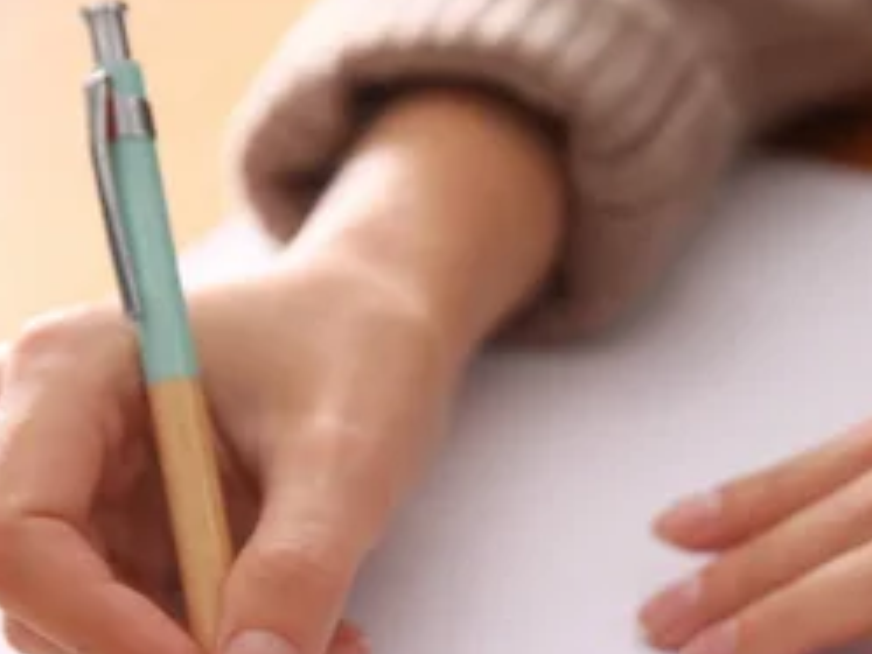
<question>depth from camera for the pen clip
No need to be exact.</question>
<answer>56 centimeters</answer>
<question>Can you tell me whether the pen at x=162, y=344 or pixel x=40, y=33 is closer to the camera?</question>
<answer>The pen at x=162, y=344</answer>
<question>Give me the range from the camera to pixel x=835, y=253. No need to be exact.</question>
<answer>66 centimeters</answer>
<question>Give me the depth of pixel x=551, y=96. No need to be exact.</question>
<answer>64 centimeters</answer>
